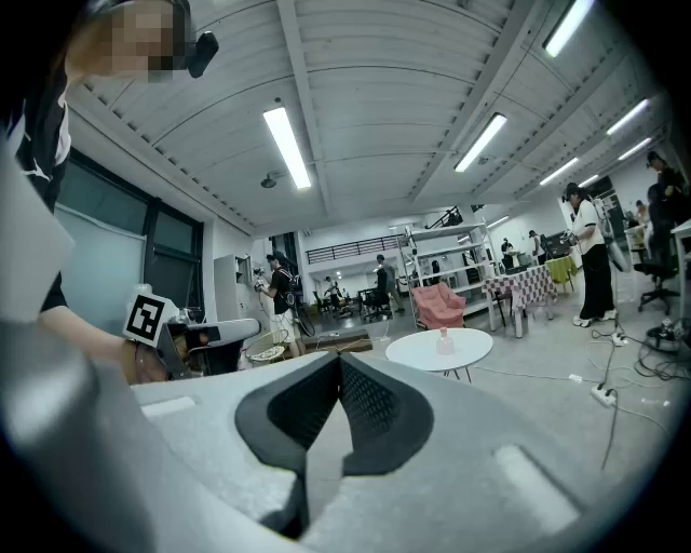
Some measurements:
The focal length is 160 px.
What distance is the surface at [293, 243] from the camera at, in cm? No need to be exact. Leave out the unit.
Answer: 535
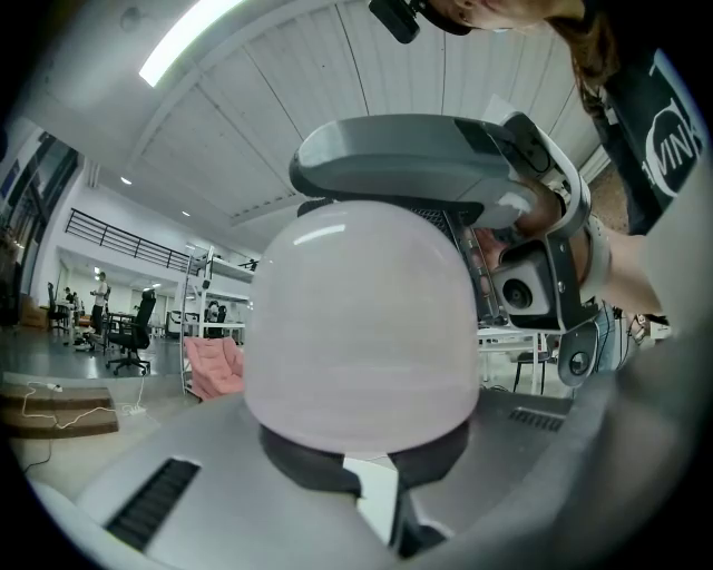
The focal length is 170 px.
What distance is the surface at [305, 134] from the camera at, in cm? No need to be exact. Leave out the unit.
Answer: 134
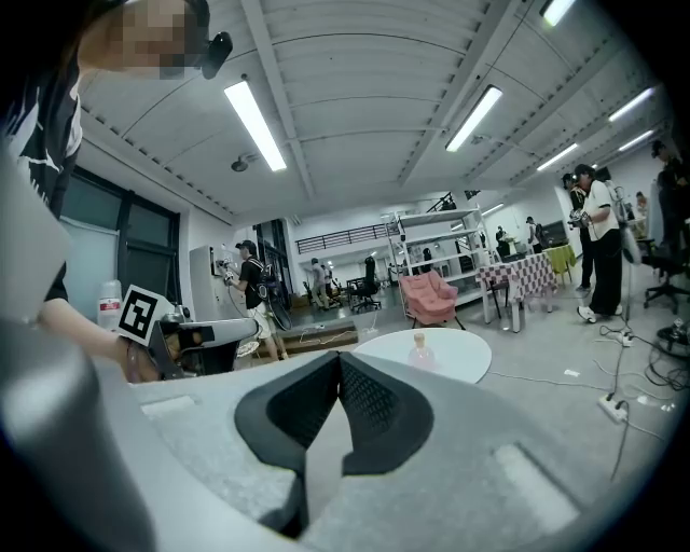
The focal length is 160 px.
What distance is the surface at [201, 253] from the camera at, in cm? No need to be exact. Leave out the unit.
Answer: 184
